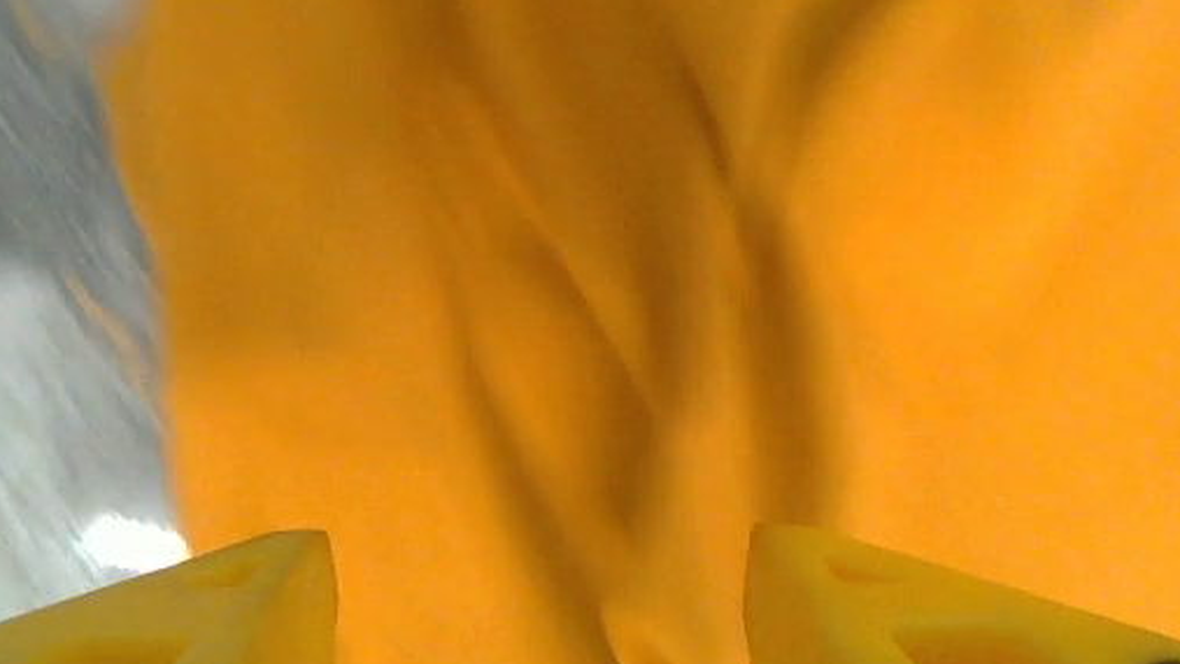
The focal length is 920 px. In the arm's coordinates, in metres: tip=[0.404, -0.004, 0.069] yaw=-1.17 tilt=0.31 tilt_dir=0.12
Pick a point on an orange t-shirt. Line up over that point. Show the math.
Orange t-shirt: pixel (685, 103)
Spot straight below the gripper: (506, 406)
Error right in the picture ≈ 0.028 m
Error up in the picture ≈ 0.047 m
Picture right, in the arm's axes = (cos(yaw), sin(yaw)) = (cos(-1.17), sin(-1.17)) = (0.390, -0.921)
Picture up, in the arm's axes = (-sin(yaw), cos(yaw)) = (0.921, 0.390)
Move = error right × picture right + error up × picture up = 0.028 × (0.390, -0.921) + 0.047 × (0.921, 0.390) = (0.054, -0.007) m
New position = tip + move = (0.404, -0.004) + (0.054, -0.007) = (0.458, -0.011) m
Length of the move = √(0.054² + (-0.007)²) = 0.054 m
Already lined up (within 0.02 m)? 0.054 ≥ 0.02, so no
